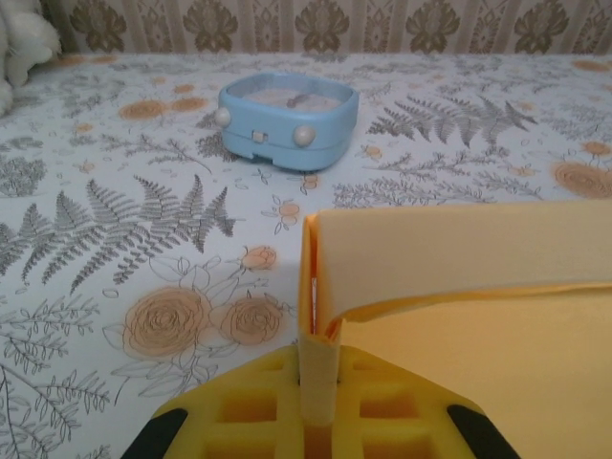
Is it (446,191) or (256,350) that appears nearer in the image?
(256,350)

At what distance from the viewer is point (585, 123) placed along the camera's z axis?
1.083ft

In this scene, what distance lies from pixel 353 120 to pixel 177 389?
20.6 cm

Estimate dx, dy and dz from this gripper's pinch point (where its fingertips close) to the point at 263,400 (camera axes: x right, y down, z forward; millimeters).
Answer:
(-10, -3, -25)

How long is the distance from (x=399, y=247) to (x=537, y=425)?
0.103 metres

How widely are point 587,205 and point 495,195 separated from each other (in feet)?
0.579

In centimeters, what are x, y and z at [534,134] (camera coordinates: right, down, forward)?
(19.2, -8.2, 31.5)

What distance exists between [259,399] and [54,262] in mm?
189

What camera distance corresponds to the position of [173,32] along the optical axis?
474mm

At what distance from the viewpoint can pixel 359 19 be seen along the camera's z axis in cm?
46.8

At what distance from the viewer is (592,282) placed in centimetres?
6.5

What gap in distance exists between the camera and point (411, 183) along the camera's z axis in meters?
0.261

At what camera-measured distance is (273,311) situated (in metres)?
0.182

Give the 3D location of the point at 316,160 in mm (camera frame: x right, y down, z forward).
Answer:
(5, -47, 249)

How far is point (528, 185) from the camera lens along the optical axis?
0.856 feet

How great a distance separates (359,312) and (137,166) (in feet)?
0.842

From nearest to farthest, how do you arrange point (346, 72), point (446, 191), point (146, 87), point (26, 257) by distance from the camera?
point (26, 257)
point (446, 191)
point (146, 87)
point (346, 72)

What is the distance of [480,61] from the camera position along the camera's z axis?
44.4cm

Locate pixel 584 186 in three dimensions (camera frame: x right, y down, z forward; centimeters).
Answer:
(19.5, -3.0, 26.0)

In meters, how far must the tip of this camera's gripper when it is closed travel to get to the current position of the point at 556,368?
0.081

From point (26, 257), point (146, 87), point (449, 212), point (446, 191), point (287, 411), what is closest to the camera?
point (287, 411)

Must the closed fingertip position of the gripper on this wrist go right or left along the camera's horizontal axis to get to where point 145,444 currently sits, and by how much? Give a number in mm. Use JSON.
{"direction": "left", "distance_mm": 26}

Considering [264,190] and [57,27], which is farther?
[57,27]

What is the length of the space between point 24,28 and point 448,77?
1.443ft

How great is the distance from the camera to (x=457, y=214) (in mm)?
84

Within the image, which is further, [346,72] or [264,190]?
[346,72]

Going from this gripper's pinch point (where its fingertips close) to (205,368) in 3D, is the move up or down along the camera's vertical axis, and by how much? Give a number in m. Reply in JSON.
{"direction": "down", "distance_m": 0.026}
